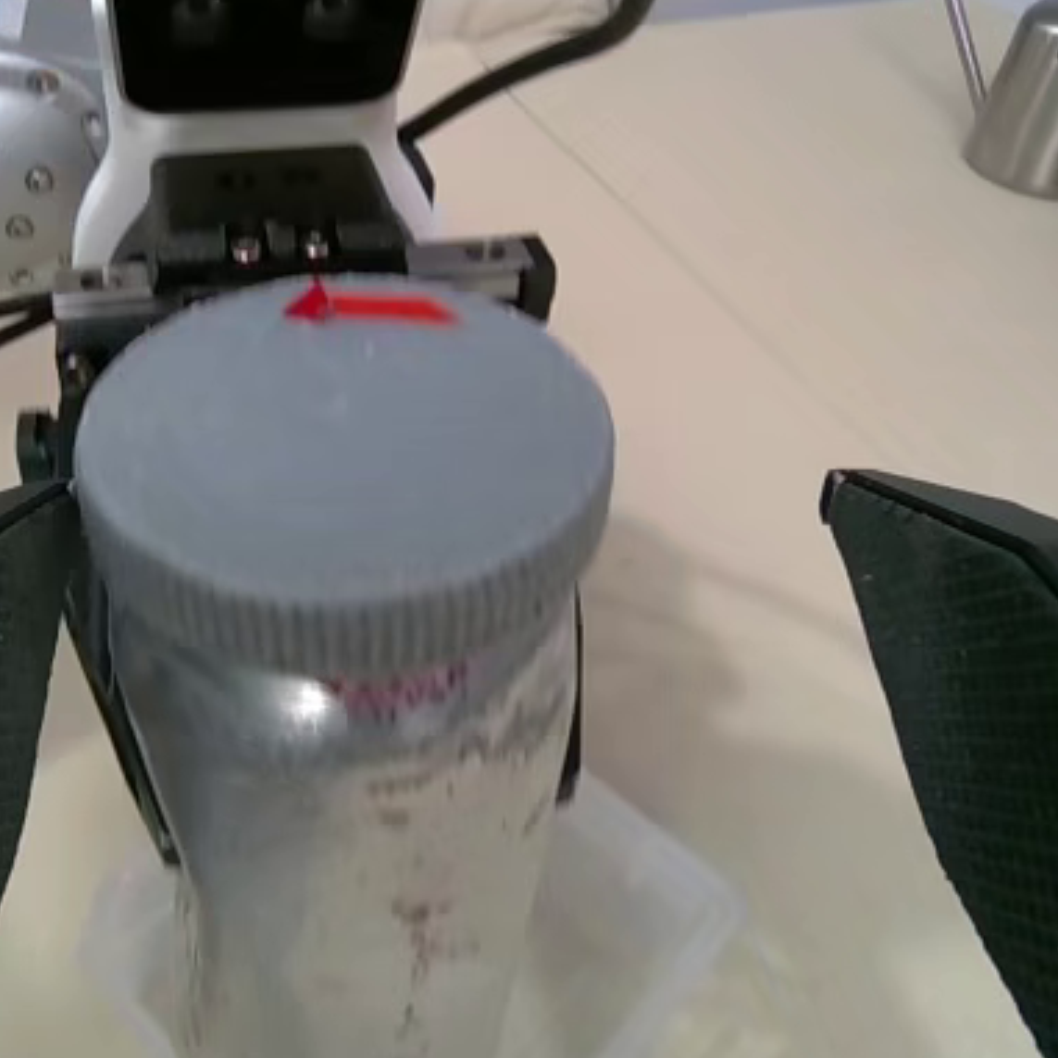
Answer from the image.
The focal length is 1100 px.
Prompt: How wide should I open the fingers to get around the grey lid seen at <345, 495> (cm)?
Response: 4.5 cm

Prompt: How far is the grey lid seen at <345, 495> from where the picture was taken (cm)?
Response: 8.8 cm

